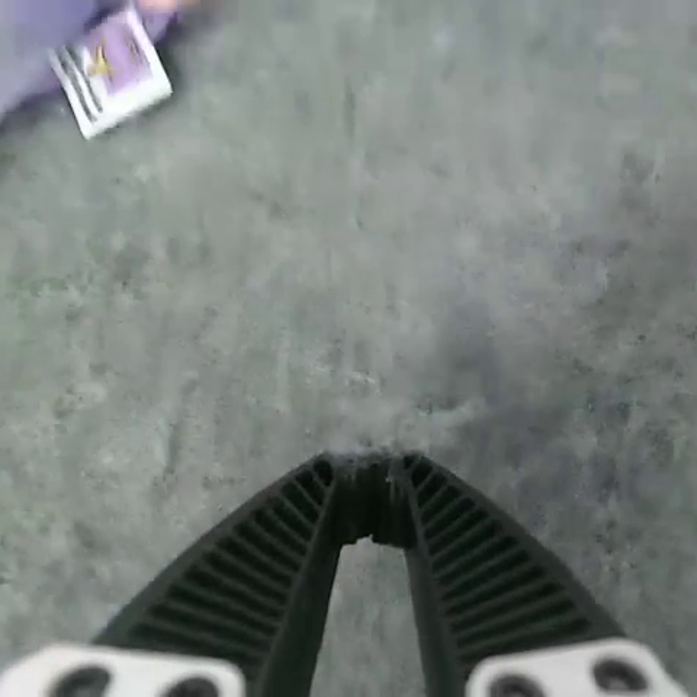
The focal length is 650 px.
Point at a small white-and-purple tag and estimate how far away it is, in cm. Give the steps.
Location: (109, 68)
Endpoints: (65, 95), (155, 47)
Size in the image = √((155 − 65)² + (95 − 47)²) = 102 px
Real size ≈ 3.2 cm
Depth = focal length × real size / size in the image = 650 × 3.2 / 102 = 20.4 cm
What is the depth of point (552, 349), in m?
0.186
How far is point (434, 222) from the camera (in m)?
0.198
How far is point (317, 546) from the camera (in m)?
0.105
